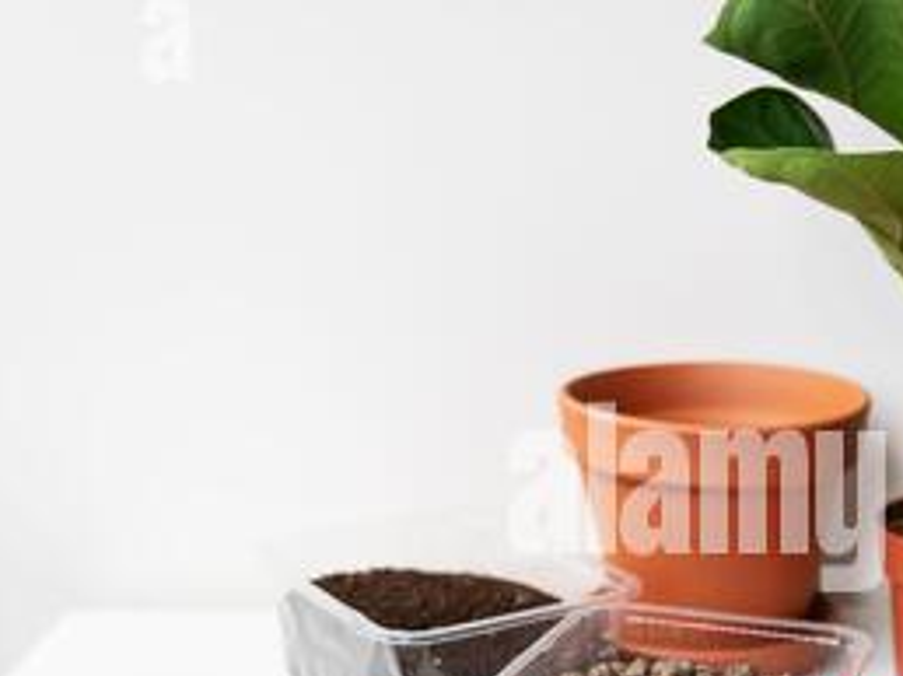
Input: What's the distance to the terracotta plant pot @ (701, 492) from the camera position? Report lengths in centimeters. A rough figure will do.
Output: 101 centimeters.
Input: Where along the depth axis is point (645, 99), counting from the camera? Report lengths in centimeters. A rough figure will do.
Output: 109 centimeters.
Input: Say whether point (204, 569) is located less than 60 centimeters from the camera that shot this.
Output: No.
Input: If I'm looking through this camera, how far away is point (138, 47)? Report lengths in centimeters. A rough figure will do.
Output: 109 centimeters.
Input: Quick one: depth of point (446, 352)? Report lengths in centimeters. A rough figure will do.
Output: 114 centimeters.
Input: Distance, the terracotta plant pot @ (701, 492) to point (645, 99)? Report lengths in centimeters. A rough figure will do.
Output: 25 centimeters.
